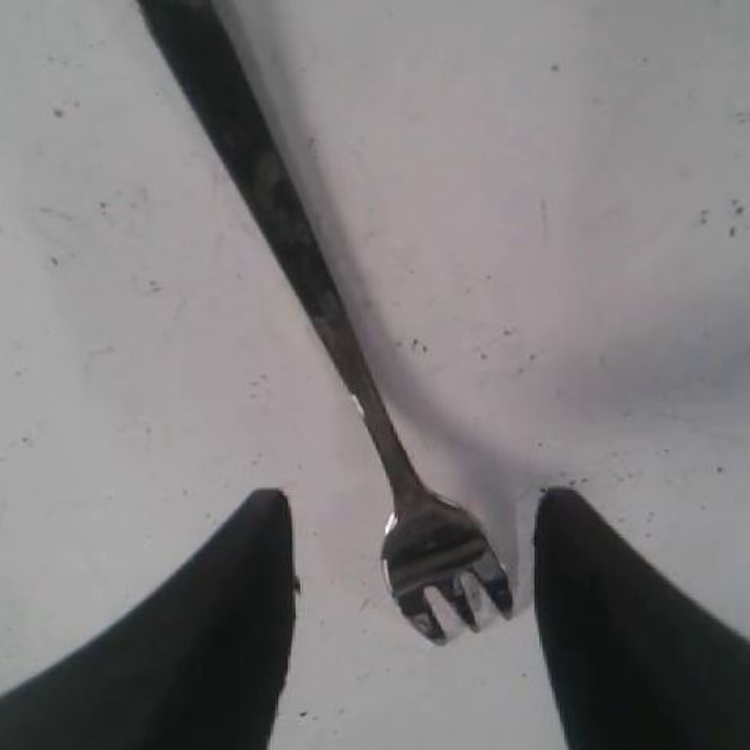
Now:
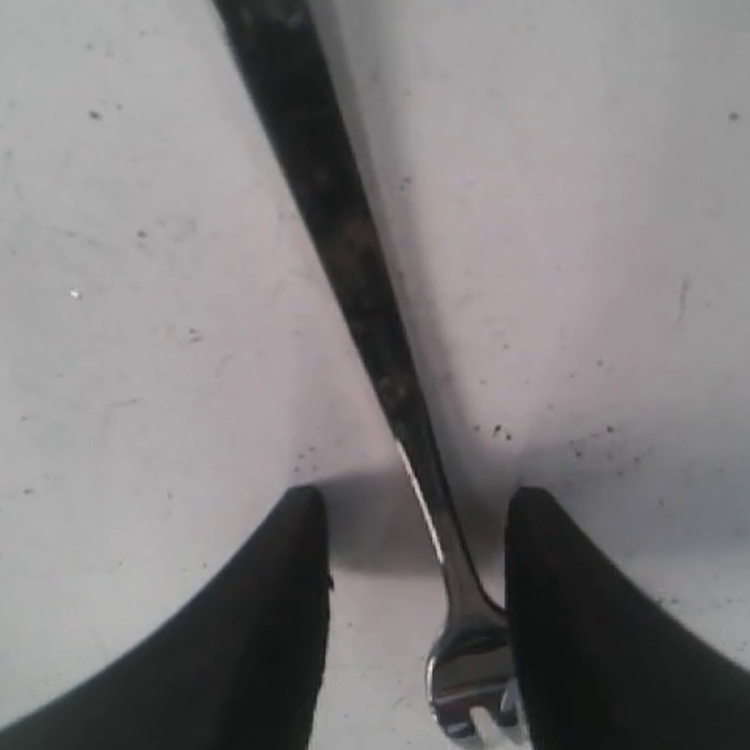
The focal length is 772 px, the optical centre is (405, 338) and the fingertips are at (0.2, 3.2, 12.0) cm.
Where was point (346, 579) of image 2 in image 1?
[306, 494]
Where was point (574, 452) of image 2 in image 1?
[481, 355]
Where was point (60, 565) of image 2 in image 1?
[58, 507]
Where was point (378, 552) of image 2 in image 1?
[330, 465]
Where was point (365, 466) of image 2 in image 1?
[309, 387]
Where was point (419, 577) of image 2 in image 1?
[366, 482]
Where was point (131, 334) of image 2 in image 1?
[102, 290]
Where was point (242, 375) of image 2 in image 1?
[198, 317]
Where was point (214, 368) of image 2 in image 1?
[173, 313]
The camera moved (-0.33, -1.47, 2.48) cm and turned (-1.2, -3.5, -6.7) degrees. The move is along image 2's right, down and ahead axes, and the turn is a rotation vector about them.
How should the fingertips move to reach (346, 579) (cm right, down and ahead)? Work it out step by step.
Match in image 1: (306, 494)
Lens distortion: small
Corrected for the turn = (306, 494) rotated by (1.2, 3.5, 6.7) degrees = (337, 467)
Parallax in y = 467 - 579 = -112 px
Pixels from centre = 467 - 338 = 129 px
Depth = (focal length * move down - pixels from centre * move ahead) / parallax = (772 * (-1.47) - 129 * 2.48) / (-112) = (-1134.84 - 319.92) / (-112) = -1454.76 / (-112) = 13.0 cm
Right of the camera = (x - centre x) * depth / focal length = (346 - 405) * 13.0 / 772 = -1.0 cm
Down from the camera = (y - centre y) * depth / focal length = (579 - 338) * 13.0 / 772 = 4.1 cm
Offset = (right, down, depth) - fingertips = (-1.0, 4.1, 13.0) - (0.2, 3.2, 12.0) = (-1.2, 0.9, 1.0) cm
Is that point where the fingertips would close? maybe
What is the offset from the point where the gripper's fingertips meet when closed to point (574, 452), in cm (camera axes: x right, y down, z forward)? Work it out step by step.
Match in image 1: (481, 355)
Lens distortion: small
Corrected for the turn = (481, 355) rotated by (1.2, 3.5, 6.7) degrees = (527, 351)
Parallax in y = 351 - 452 = -101 px
Pixels from centre = 351 - 338 = 13 px
Depth = (focal length * move down - pixels from centre * move ahead) / parallax = (772 * (-1.47) - 13 * 2.48) / (-101) = (-1134.84 - 32.24) / (-101) = -1167.08 / (-101) = 11.6 cm
Right of the camera = (x - centre x) * depth / focal length = (574 - 405) * 11.6 / 772 = 2.5 cm
Down from the camera = (y - centre y) * depth / focal length = (452 - 338) * 11.6 / 772 = 1.7 cm
Offset = (right, down, depth) - fingertips = (2.5, 1.7, 11.6) - (0.2, 3.2, 12.0) = (2.3, -1.5, -0.4) cm
Is that point where the fingertips would close? maybe
